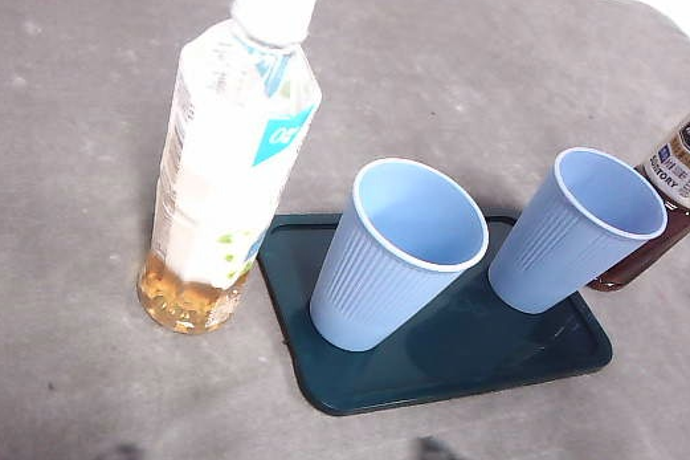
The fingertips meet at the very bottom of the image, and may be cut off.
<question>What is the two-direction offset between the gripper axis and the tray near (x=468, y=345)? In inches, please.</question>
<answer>right 5.4 inches / down 4.0 inches</answer>
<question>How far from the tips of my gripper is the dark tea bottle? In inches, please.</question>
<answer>around 17.0 inches</answer>
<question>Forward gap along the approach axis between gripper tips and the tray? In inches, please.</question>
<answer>around 11.6 inches</answer>
